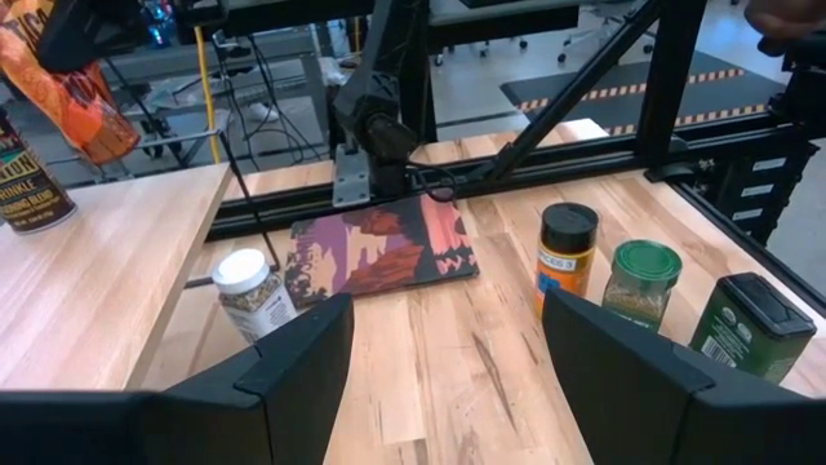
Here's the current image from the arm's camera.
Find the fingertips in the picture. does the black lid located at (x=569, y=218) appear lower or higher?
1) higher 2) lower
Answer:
1
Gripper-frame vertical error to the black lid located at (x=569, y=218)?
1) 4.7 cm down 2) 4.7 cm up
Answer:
1
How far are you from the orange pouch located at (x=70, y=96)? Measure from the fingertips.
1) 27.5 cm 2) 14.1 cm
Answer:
1
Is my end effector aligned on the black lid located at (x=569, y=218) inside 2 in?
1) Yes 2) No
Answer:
2
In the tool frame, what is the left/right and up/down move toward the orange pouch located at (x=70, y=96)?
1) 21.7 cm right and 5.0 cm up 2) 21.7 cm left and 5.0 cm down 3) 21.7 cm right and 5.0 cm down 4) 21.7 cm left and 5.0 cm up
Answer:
4
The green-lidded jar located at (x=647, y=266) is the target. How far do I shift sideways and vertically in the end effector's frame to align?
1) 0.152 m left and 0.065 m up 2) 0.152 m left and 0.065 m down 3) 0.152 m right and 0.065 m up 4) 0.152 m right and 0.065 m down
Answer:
4
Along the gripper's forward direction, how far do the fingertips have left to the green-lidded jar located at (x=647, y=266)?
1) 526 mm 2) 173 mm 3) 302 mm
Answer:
2
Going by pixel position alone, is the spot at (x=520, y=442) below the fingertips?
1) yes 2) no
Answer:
1
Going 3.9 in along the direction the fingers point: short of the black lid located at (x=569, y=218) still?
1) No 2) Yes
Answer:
2
